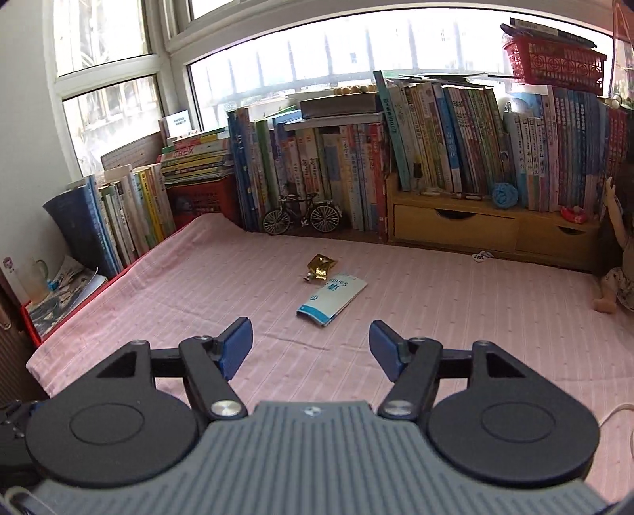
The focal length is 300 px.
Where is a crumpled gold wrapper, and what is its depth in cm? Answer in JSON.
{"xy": [321, 265], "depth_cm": 50.7}
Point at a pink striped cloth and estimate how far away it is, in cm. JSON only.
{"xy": [456, 309], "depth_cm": 38.7}
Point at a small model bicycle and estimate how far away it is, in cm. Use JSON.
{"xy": [302, 215], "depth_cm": 66.3}
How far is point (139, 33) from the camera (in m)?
0.675
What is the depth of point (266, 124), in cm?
58.3
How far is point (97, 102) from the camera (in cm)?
62.8
